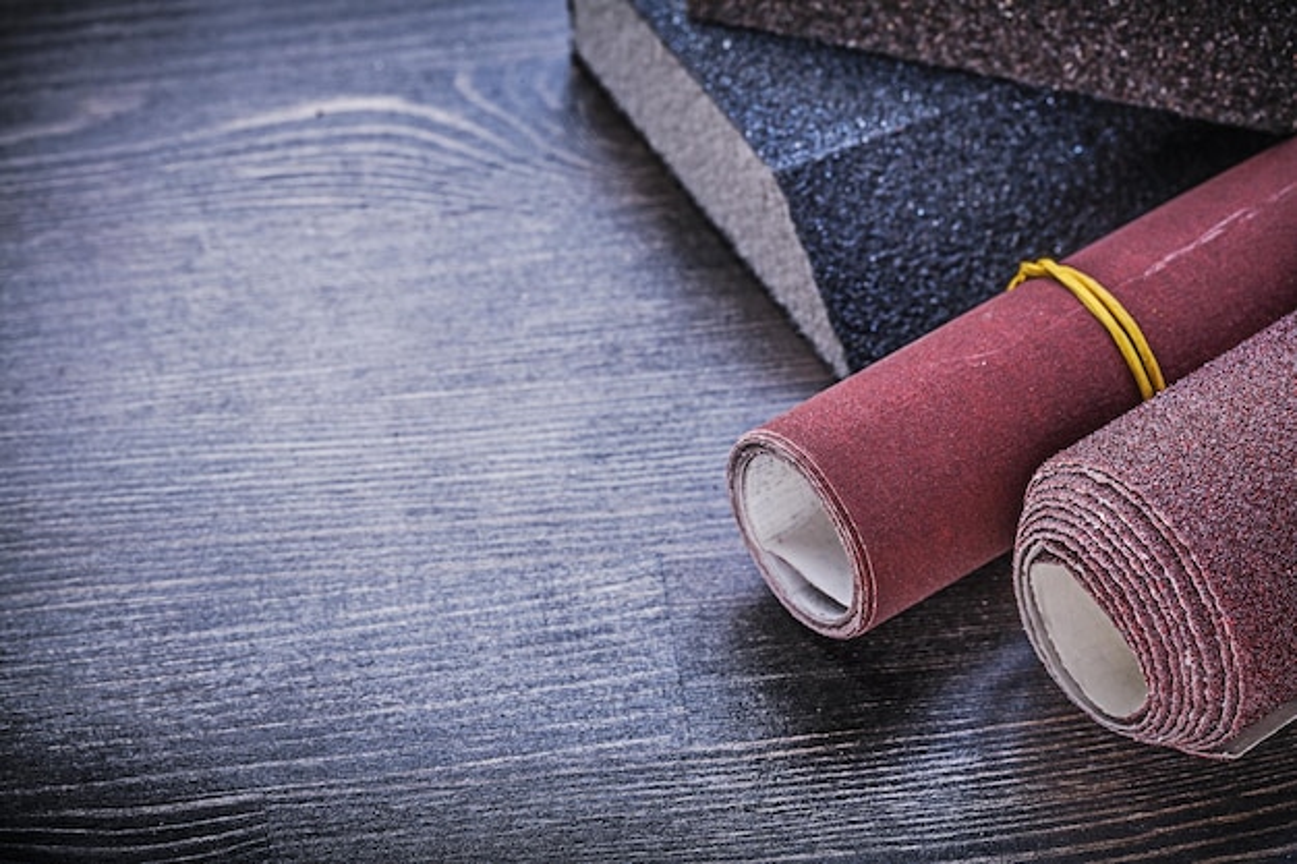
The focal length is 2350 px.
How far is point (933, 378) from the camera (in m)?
0.373
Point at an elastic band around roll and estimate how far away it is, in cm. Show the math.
Location: (1105, 315)
Edges: (1039, 260), (1165, 380)
Size in pixels = sqrt((1165 - 1039)^2 + (380 - 260)^2) = 174 px
Actual size: about 2.8 cm
Distance from the camera = focal length * actual size / size in pixels = 2350 * 2.8 / 174 = 37.8 cm
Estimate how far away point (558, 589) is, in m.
0.404
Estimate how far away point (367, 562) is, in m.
0.410
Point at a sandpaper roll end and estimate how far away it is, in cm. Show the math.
Location: (800, 535)
Edges: (744, 436), (856, 635)
Size in pixels = sqrt((856 - 744)^2 + (635 - 436)^2) = 228 px
Actual size: about 3.8 cm
Distance from the camera = focal length * actual size / size in pixels = 2350 * 3.8 / 228 = 39.2 cm
